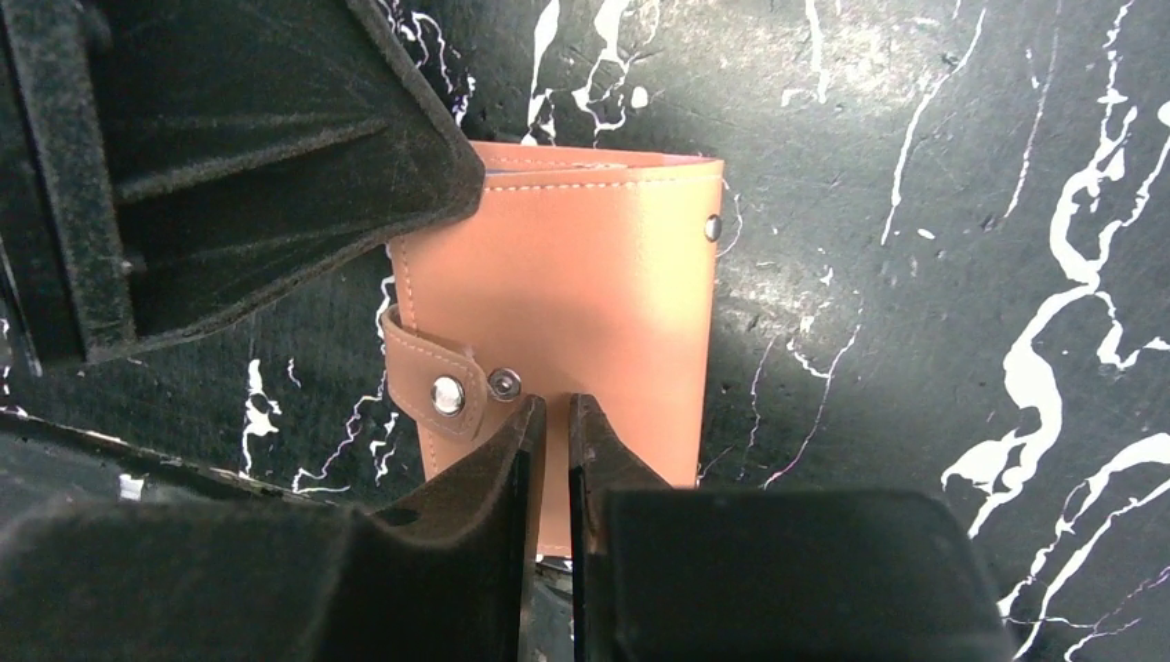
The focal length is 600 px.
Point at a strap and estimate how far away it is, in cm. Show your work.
Pixel: (420, 362)
Edges: (385, 348), (482, 419)
Span in pixels = sqrt((482 - 385)^2 + (419 - 348)^2) = 120 px
Actual span: about 3.1 cm
Distance = focal length * actual span / span in pixels = 600 * 3.1 / 120 = 15.5 cm
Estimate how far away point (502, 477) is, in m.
0.091
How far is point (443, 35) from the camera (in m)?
0.143
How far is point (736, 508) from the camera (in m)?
0.034
